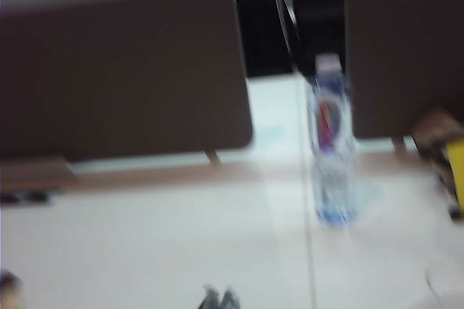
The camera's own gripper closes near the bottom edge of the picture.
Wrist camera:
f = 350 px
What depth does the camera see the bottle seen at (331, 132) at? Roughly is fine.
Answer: About 48 centimeters.
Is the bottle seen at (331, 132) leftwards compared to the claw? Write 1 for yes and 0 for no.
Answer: 0
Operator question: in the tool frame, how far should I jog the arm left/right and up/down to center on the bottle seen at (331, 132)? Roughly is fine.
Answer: 10 centimeters right / 14 centimeters down.
